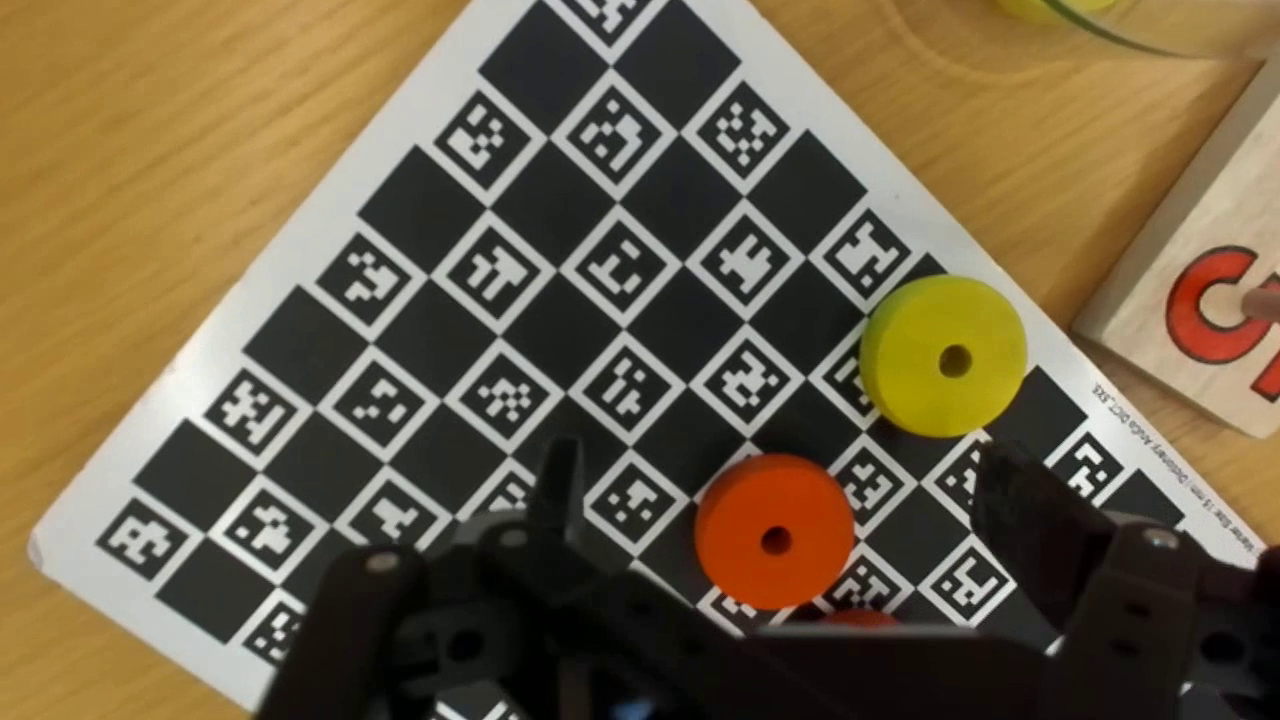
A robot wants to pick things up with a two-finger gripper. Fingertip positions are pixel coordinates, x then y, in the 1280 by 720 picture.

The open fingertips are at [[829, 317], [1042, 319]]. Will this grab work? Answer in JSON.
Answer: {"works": true}

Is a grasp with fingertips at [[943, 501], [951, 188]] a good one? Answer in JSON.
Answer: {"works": true}

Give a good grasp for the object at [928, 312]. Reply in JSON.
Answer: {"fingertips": [[879, 466], [989, 233]]}

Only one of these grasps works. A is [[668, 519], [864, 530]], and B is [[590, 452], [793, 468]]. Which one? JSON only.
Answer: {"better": "A", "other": "finger_hits_object"}

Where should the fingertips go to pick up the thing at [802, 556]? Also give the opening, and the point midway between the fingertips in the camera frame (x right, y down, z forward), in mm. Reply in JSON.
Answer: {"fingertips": [[661, 584], [879, 462]], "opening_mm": 60, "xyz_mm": [30, 38, 176]}

